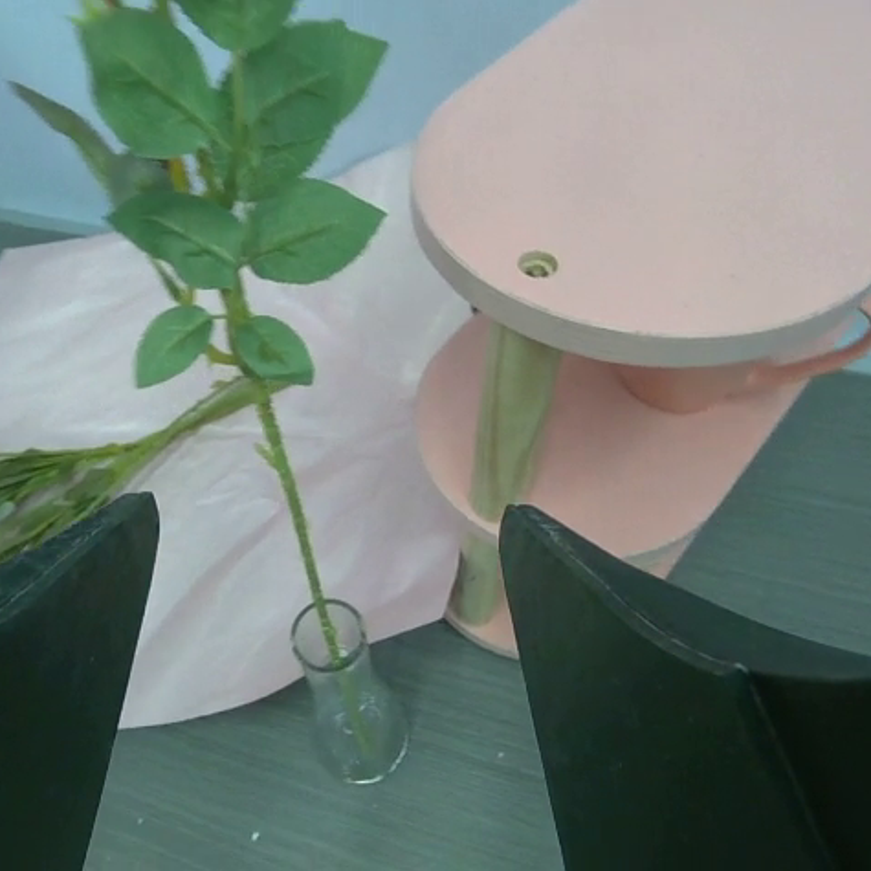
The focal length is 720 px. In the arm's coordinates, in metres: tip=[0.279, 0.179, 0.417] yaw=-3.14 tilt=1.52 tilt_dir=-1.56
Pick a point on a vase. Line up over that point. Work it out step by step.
Vase: pixel (362, 727)
Going straight down, the gripper lands at: (404, 828)
Error right in the picture ~ -0.022 m
Error up in the picture ~ 0.049 m
Picture right, in the arm's axes = (cos(yaw), sin(yaw)) = (cos(-3.14), sin(-3.14)) = (-1.000, -0.002)
Picture up, in the arm's axes = (-sin(yaw), cos(yaw)) = (0.002, -1.000)
Move = error right * picture right + error up * picture up = -0.022 * (-1.000, -0.002) + 0.049 * (0.002, -1.000) = (0.022, -0.049) m
New position = tip + move = (0.279, 0.179) + (0.022, -0.049) = (0.301, 0.130) m
Distance to move = sqrt(0.022**2 + (-0.049)**2) = 0.054 m
Lined up to begin with (within 0.02 m)? 0.054 >= 0.02, so no
